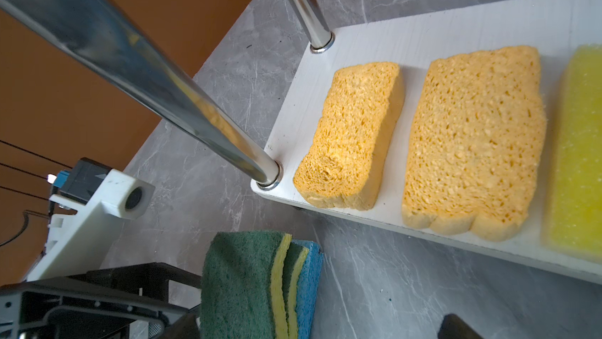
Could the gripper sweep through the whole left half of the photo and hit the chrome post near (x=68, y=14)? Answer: yes
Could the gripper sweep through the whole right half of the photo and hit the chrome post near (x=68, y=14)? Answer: no
